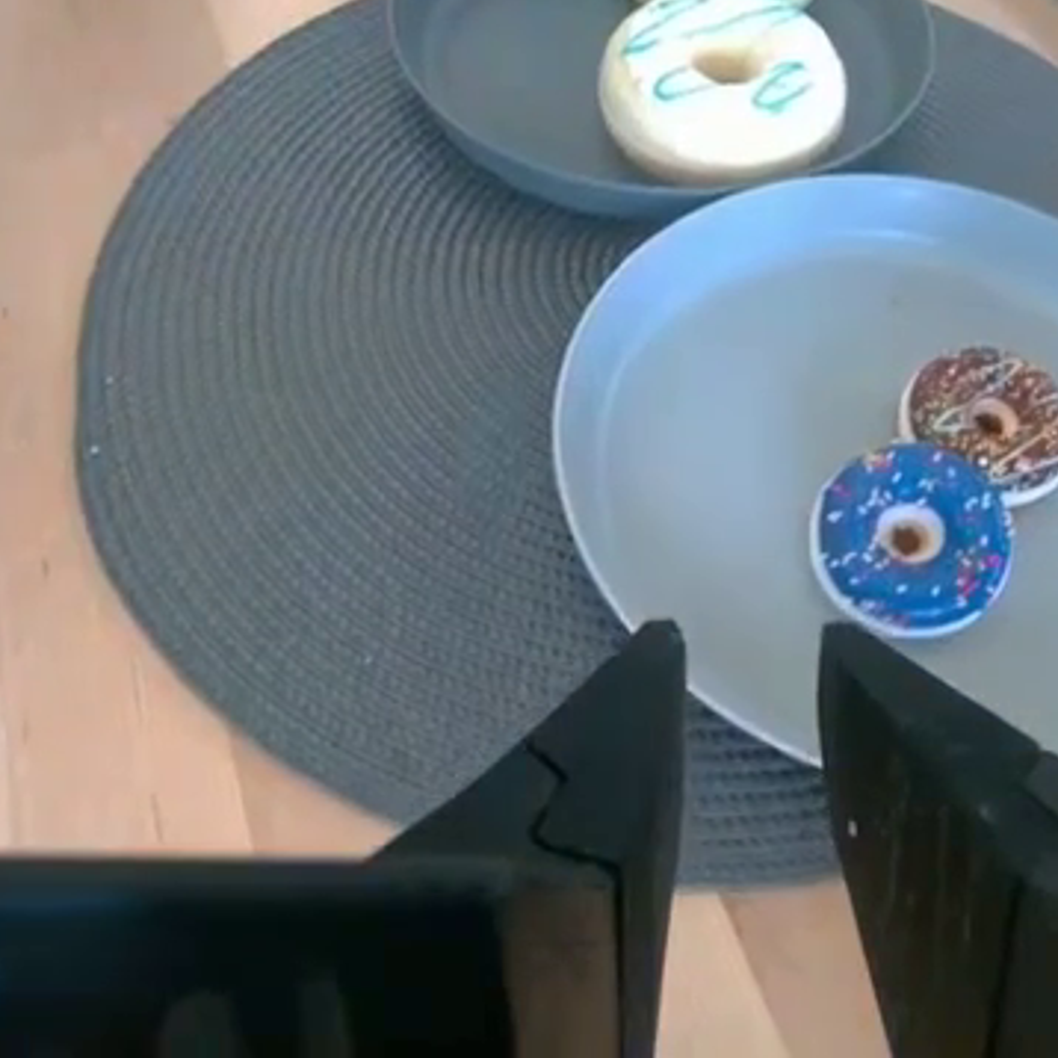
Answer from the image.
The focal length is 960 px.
Q1. Of right or left, which half of the picture lacks the brown sprinkled donut seen at (985, 406)?
A. right B. left
A1. B

Q2. Hit the purple-blue donut seen at (914, 536) from its right side, as seen in the image: would it move toward the picture's middle?
A. yes B. no
A2. A

Q3. If a hand at the photo's centre reaches for the brown sprinkled donut seen at (985, 406), does it go right or left?
A. left B. right
A3. B

